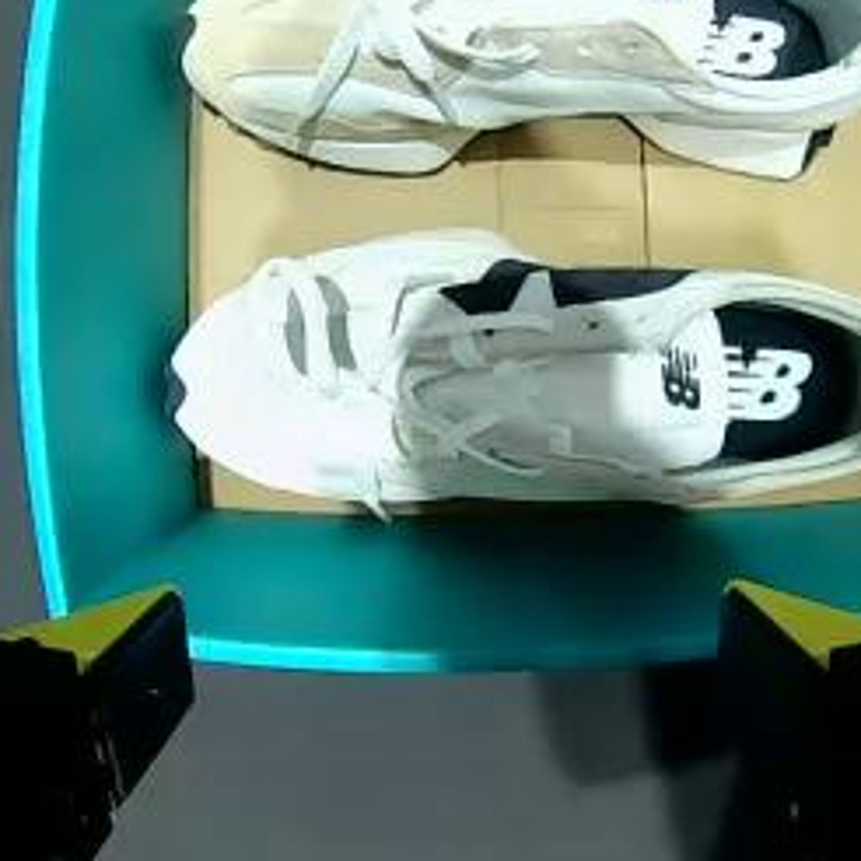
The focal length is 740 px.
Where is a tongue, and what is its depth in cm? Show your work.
Location: (635, 404)
Endpoints: (482, 440), (724, 385)
Apparent size = √((724 − 482)² + (440 − 385)²) = 248 px
Actual size ≈ 8.4 cm
Distance = focal length × actual size / apparent size = 740 × 8.4 / 248 = 25.1 cm
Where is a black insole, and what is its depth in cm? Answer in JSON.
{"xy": [792, 358], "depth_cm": 28.2}
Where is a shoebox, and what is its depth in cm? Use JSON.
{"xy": [145, 218], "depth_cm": 27.5}
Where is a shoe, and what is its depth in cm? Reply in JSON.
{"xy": [355, 43], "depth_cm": 24.6}
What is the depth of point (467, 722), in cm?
34.0
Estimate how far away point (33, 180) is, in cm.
19.2
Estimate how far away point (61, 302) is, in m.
0.207
